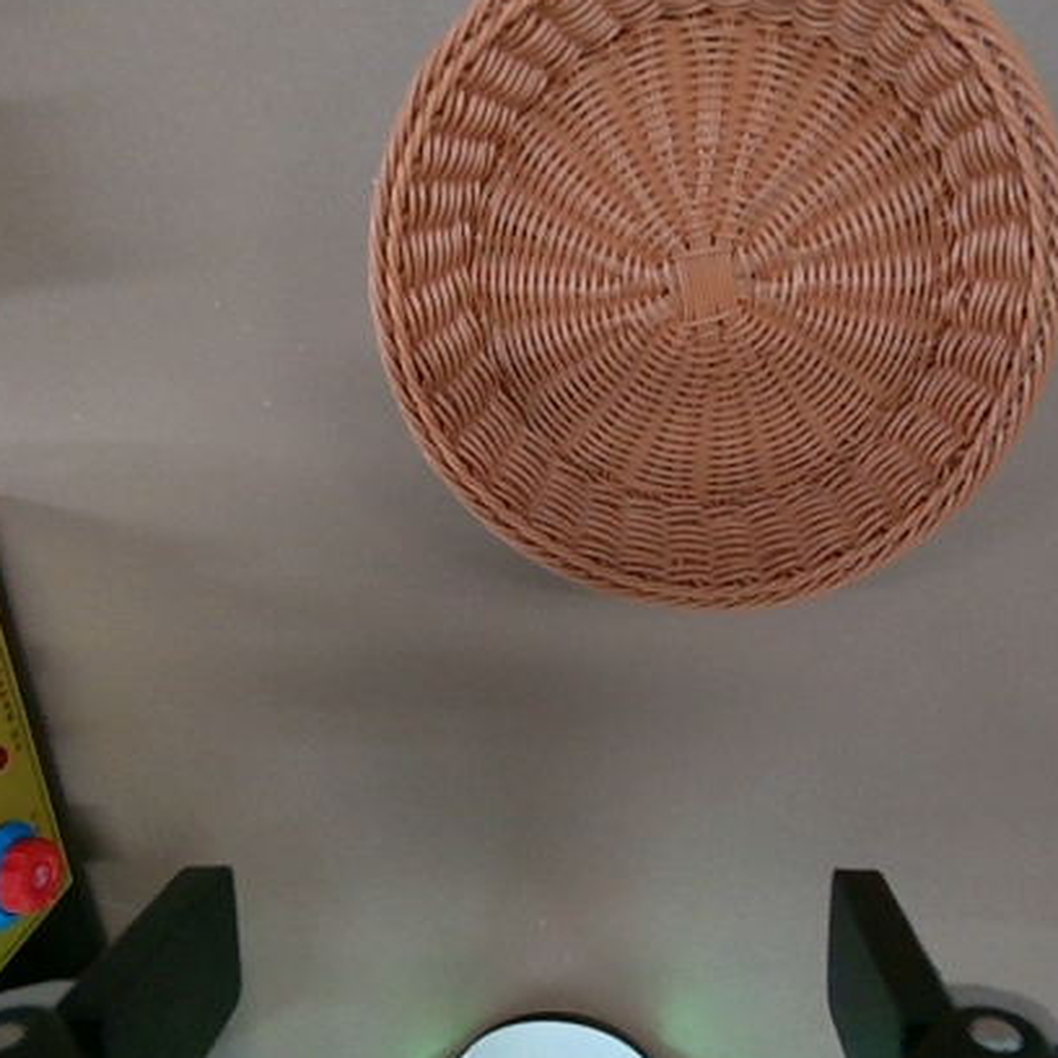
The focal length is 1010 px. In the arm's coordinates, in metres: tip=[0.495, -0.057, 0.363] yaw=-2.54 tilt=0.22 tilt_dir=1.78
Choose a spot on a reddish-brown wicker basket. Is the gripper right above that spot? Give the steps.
Reddish-brown wicker basket: pixel (722, 208)
Going straight down, the gripper lands at: (648, 408)
Offset right in the picture ≈ 0.033 m
Offset up in the picture ≈ 0.092 m
Picture right, in the arm's axes = (cos(yaw), sin(yaw)) = (cos(-2.54), sin(-2.54)) = (-0.824, -0.566)
Picture up, in the arm's axes = (-sin(yaw), cos(yaw)) = (0.566, -0.824)
Move = offset right * picture right + offset up * picture up = 0.033 * (-0.824, -0.566) + 0.092 * (0.566, -0.824) = (0.025, -0.094) m
Target = tip + move = (0.495, -0.057) + (0.025, -0.094) = (0.520, -0.151) m
Distance to move = sqrt(0.025^2 + (-0.094)^2) = 0.097 m
Lined up (within 0.02 m)? 0.097 >= 0.02, so no
